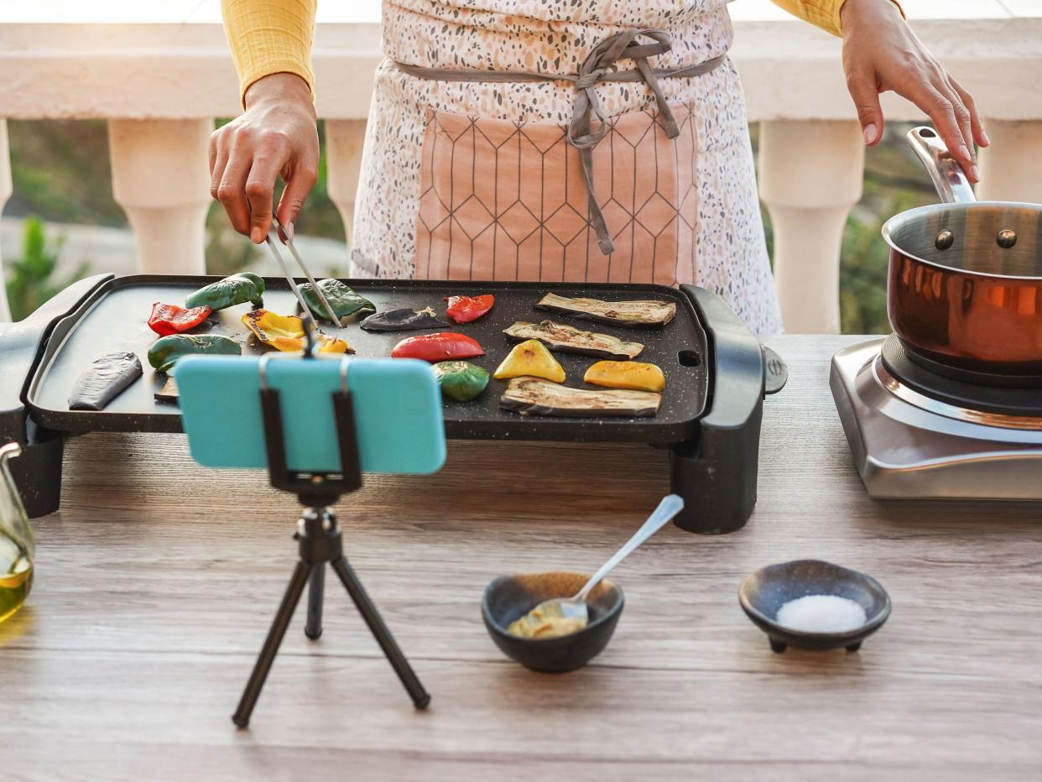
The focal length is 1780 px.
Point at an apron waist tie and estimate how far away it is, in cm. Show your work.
Location: (589, 95)
Endpoints: (401, 70), (717, 67)
Size in pixels = √((717 − 401)² + (70 − 67)²) = 316 px
Real size ≈ 29.1 cm
Depth = focal length × real size / size in pixels = 1780 × 29.1 / 316 = 163.9 cm
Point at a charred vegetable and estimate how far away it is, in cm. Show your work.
Location: (576, 400)
Endpoints: (503, 394), (658, 407)
Size in pixels = √((658 − 503)² + (407 − 394)²) = 156 px
Real size ≈ 11.5 cm
Depth = focal length × real size / size in pixels = 1780 × 11.5 / 156 = 131.2 cm
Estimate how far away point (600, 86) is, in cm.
165.0
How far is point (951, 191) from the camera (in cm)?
148.9
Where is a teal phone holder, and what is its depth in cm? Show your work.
Location: (319, 541)
Endpoints: (247, 722), (306, 331)
Size in pixels = √((306 − 247)² + (722 − 331)²) = 395 px
Real size ≈ 23.8 cm
Depth = focal length × real size / size in pixels = 1780 × 23.8 / 395 = 107.3 cm
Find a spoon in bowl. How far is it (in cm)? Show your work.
Location: (578, 601)
Endpoints: (528, 623), (680, 498)
Size in pixels = √((680 − 528)² + (623 − 498)²) = 197 px
Real size ≈ 12.8 cm
Depth = focal length × real size / size in pixels = 1780 × 12.8 / 197 = 115.7 cm
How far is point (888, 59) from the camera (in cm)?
157.9
